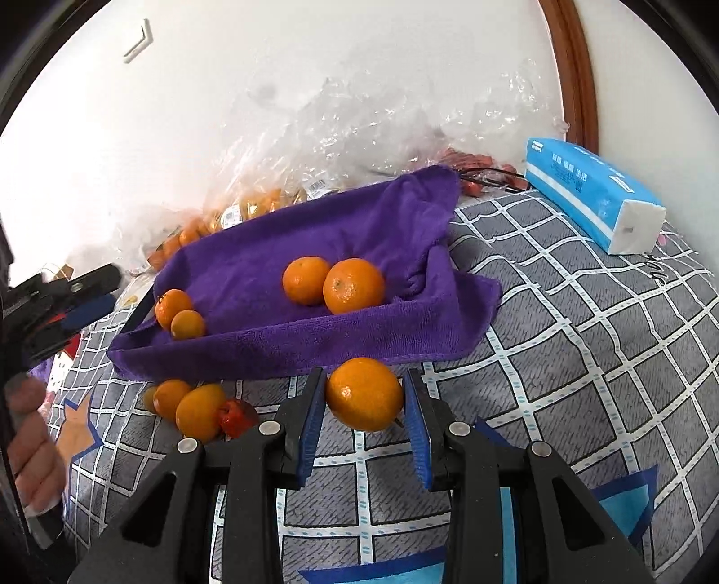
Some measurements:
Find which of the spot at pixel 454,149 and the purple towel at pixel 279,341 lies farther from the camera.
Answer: spot at pixel 454,149
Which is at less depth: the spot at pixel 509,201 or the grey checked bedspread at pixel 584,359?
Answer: grey checked bedspread at pixel 584,359
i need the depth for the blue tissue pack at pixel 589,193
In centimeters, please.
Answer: 16
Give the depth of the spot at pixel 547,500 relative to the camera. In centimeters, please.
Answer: 4
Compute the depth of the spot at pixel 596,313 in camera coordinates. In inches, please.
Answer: 5
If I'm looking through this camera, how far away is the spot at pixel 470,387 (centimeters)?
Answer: 13
